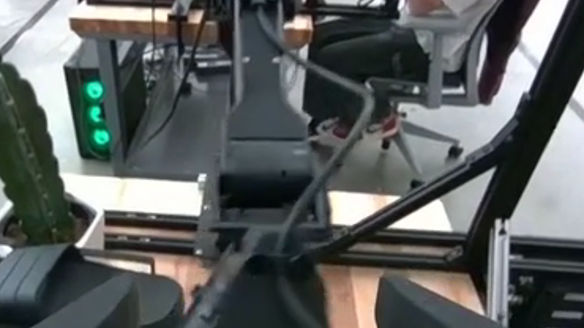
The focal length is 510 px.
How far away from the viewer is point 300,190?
354 mm

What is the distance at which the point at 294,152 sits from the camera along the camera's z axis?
1.205 ft

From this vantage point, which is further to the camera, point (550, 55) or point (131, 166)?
point (131, 166)

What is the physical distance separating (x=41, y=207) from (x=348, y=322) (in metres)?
0.436

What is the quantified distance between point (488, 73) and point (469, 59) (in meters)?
0.147

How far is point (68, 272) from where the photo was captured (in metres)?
0.488

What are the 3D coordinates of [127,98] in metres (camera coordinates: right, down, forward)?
(-0.719, -0.285, 2.182)

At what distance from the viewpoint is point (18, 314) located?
1.428 feet

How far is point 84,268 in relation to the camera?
0.504 meters

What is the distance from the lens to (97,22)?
1.637 metres

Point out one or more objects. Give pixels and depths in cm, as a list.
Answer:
- desk [169, 30]: 166.2 cm

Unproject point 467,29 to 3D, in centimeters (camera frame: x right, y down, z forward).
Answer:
(64.6, -49.8, 206.9)

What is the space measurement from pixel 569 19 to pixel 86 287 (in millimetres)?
581

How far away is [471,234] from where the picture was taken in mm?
797

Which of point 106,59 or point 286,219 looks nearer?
point 286,219

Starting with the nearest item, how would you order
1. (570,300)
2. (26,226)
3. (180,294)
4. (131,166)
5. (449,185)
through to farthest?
(180,294) → (26,226) → (449,185) → (570,300) → (131,166)

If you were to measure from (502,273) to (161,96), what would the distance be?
2216mm

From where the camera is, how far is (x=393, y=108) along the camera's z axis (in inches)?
97.62
